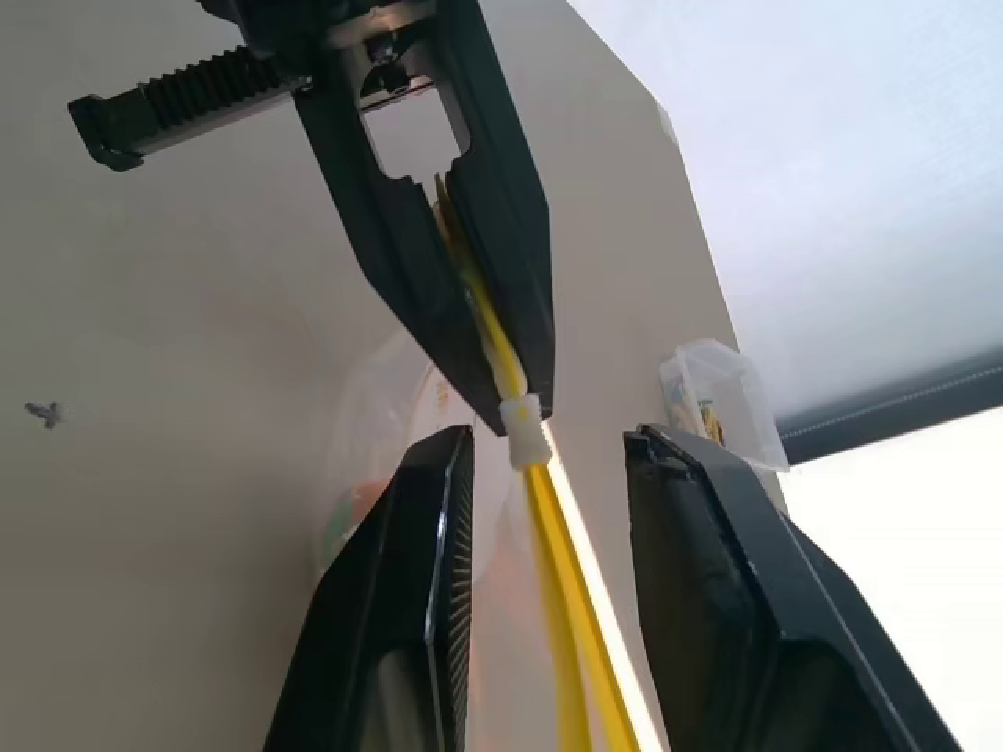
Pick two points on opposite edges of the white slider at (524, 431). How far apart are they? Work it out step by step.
Real size ≈ 1.2 cm
Endpoints: (516, 398), (533, 465)
Size in the image = √((533 - 516)² + (465 - 398)²) = 69 px
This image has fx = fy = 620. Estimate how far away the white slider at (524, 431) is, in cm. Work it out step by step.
Distance from the camera = focal length · real size / size in the image = 620 · 1.2 / 69 = 10.8 cm
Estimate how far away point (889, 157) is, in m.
0.849
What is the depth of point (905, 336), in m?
0.841
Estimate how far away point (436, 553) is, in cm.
6.7
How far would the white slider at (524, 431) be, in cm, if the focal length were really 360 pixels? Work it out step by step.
Distance from the camera = focal length · real size / size in the image = 360 · 1.2 / 69 = 6.3 cm
